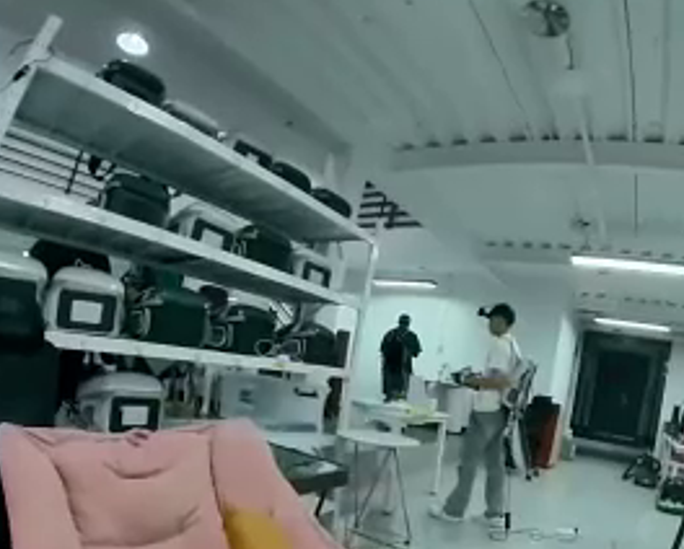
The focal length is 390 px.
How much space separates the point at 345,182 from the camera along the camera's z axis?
10.600 ft

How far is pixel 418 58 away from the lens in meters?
2.52

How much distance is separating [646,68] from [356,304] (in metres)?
2.20

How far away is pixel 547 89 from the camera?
230.7cm

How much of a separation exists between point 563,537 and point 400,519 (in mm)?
1284

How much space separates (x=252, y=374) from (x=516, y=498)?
268.7 centimetres

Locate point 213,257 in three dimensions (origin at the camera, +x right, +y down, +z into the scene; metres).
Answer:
(-0.556, -0.085, 1.881)

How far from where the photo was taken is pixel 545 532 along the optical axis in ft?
7.23

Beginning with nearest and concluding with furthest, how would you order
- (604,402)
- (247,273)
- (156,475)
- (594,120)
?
(156,475), (247,273), (594,120), (604,402)

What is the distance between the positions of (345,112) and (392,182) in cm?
81.7

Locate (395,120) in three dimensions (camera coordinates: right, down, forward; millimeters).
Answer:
(352, -1215, 3237)

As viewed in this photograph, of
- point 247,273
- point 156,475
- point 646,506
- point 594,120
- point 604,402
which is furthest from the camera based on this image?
point 604,402

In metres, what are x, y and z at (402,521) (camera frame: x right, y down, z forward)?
(0.319, 1.735, 2.447)

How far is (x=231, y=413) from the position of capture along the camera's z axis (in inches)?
97.71

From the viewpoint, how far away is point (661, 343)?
3.91 metres

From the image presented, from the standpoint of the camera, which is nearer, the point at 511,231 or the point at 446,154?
the point at 446,154

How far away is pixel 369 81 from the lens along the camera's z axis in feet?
9.50

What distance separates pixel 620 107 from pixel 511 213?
1.94 meters

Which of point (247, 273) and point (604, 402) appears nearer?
point (247, 273)

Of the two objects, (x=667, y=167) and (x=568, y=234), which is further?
(x=568, y=234)

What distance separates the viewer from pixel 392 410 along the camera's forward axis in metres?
2.92

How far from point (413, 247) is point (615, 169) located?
362.4 cm

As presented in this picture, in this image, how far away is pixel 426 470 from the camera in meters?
4.09
